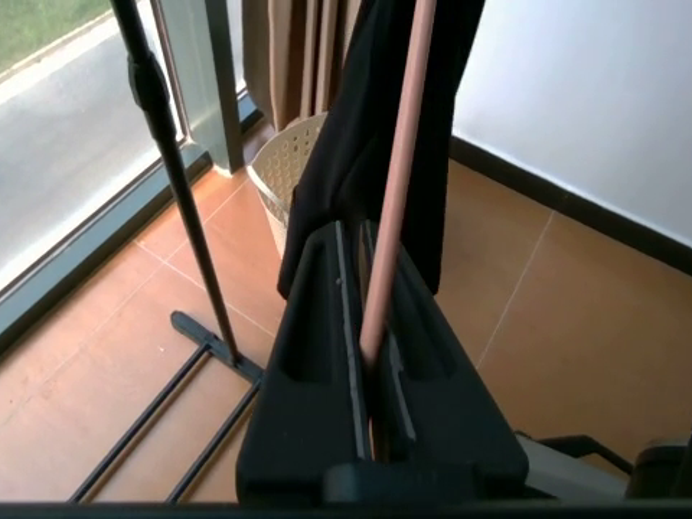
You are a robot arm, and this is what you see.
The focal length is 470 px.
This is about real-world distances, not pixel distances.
the spot at [231, 434] to the spot at [539, 33] straight line ... 47.1 inches
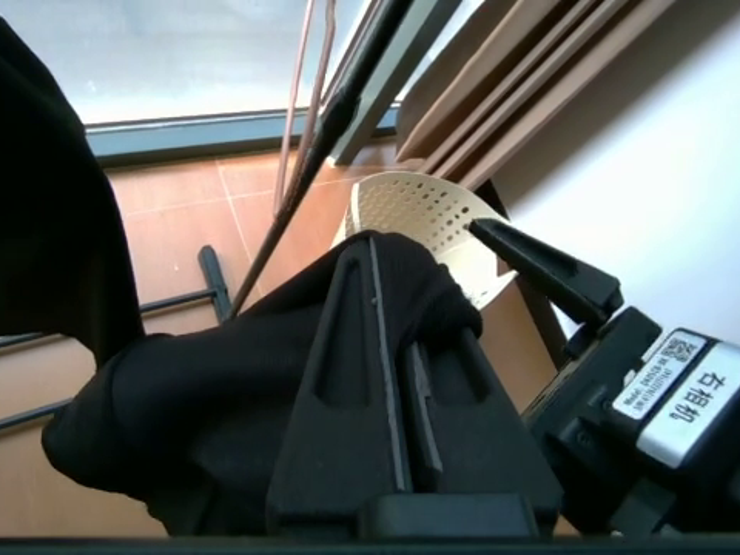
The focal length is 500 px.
the spot at [179, 130] to the spot at [705, 301] straight line ... 55.0 inches
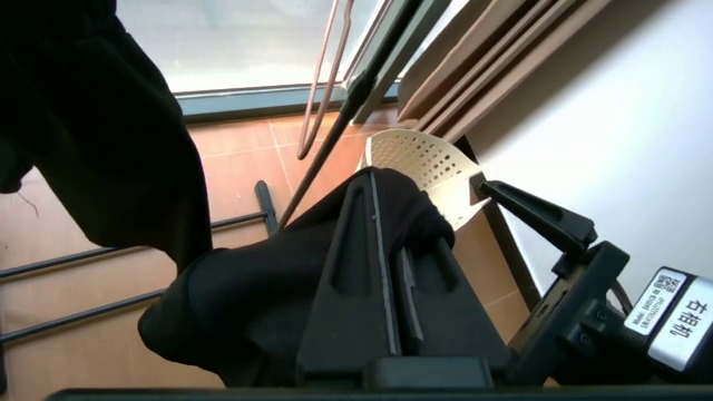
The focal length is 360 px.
the spot at [690, 101] to the spot at [74, 329] straight line ... 69.8 inches
